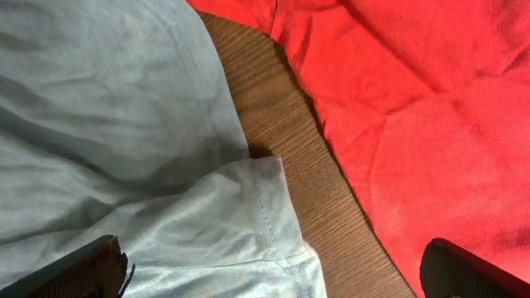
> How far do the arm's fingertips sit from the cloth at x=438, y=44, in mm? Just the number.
144
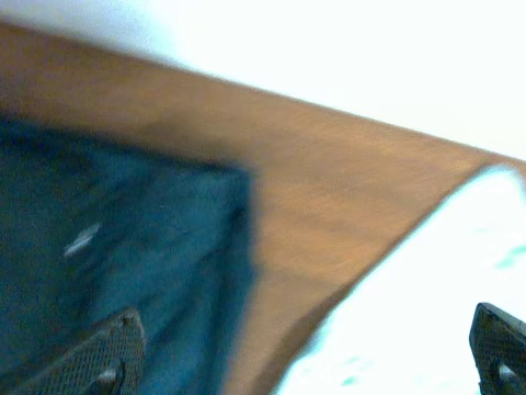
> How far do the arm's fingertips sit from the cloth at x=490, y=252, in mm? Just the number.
266
